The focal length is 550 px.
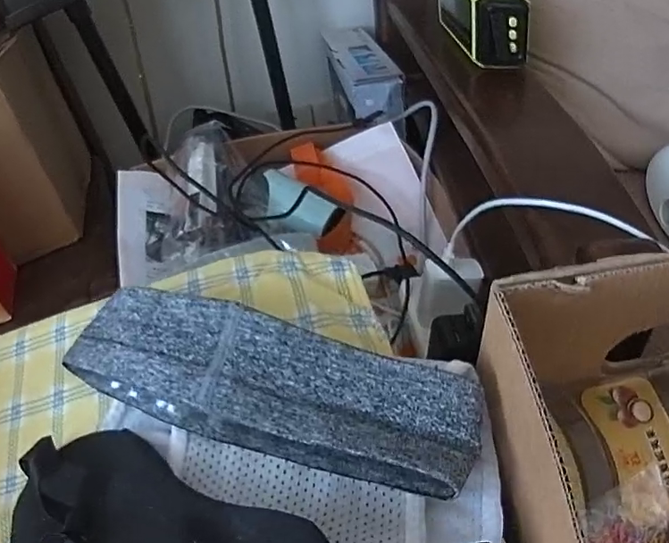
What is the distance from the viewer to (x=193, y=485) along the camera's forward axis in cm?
21.5

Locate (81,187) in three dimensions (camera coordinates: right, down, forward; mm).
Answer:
(-347, -131, 713)

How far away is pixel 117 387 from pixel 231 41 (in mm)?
756

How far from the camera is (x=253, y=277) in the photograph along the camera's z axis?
31.7 centimetres

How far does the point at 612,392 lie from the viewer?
263mm

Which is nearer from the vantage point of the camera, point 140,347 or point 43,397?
point 140,347

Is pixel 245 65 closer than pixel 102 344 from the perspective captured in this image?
No

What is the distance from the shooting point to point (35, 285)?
610mm

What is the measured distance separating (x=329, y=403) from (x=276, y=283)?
10.1cm

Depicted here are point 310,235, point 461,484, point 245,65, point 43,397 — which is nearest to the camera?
point 461,484

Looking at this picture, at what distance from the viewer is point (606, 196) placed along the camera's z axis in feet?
1.253

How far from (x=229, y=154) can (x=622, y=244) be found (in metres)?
0.429

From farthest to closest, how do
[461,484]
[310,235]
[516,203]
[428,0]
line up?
1. [428,0]
2. [310,235]
3. [516,203]
4. [461,484]

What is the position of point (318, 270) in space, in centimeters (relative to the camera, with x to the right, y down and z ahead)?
(-0.9, -0.1, 32.6)

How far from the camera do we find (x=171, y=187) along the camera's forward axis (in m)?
0.599

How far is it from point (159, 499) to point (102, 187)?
0.651 m

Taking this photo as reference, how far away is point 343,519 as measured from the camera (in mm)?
200

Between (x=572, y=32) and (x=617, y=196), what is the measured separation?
1.087ft

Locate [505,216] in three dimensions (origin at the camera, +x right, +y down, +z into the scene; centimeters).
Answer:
(13.2, -4.6, 41.3)

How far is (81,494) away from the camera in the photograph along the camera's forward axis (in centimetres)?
20.6

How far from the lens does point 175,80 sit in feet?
2.869

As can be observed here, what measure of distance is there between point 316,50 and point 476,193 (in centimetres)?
55.2

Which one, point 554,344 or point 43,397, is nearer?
point 554,344
